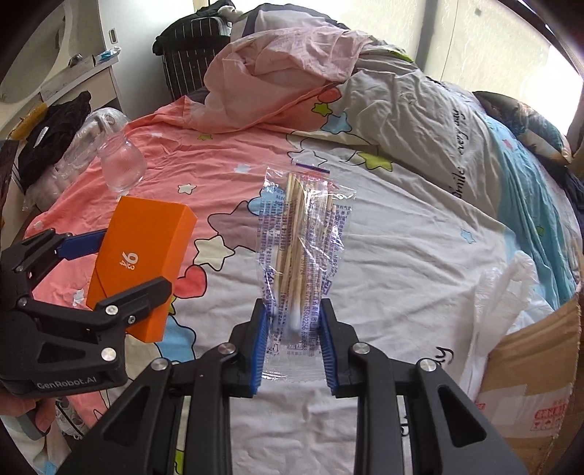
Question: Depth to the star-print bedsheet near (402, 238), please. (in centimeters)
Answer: 28

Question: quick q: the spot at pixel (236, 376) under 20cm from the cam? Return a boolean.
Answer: true

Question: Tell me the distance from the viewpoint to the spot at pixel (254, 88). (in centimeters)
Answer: 37

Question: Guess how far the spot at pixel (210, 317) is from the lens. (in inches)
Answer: 9

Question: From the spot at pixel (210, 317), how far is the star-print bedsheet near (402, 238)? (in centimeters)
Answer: 26

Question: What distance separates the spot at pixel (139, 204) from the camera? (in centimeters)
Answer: 14

